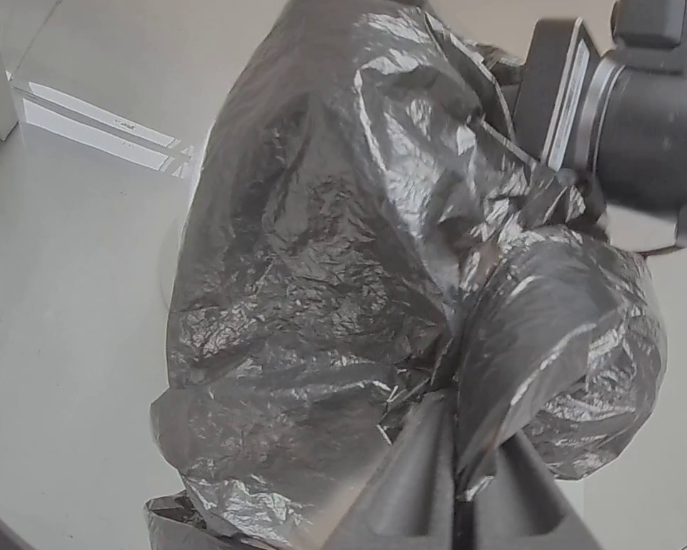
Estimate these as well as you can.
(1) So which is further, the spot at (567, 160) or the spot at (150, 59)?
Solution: Of the spot at (567, 160) and the spot at (150, 59), the one sitting further away is the spot at (150, 59).
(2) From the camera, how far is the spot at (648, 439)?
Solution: In camera coordinates, the spot at (648, 439) has a depth of 74.2 centimetres.
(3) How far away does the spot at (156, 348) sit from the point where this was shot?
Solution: The camera sees the spot at (156, 348) at a depth of 37.0 centimetres.
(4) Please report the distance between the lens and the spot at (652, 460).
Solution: Relative to the camera, the spot at (652, 460) sits at a depth of 72.3 centimetres.
